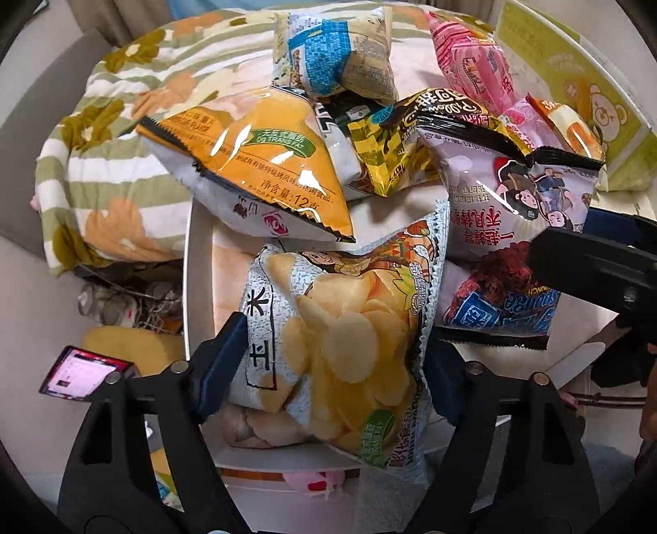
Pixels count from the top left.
### What's the camera depth reading for the surface at <410, 103>?
14.1 centimeters

### What's the camera depth reading for the surface at <384, 136>?
15.5 centimeters

### What's the camera depth reading for the surface at <336, 56>?
14.2 centimeters

### What's the camera depth reading for the surface at <262, 300>?
10.6 centimeters

### What's the camera depth reading for the surface at <204, 349>?
7.9 centimeters

### What's the camera depth reading for the surface at <370, 215>?
17.3 centimeters

### the surface at <454, 354> further than 5 centimeters from cam
Answer yes or no.
yes

### how far apart the surface at <370, 215> and the surface at <454, 354>
11.5 centimeters

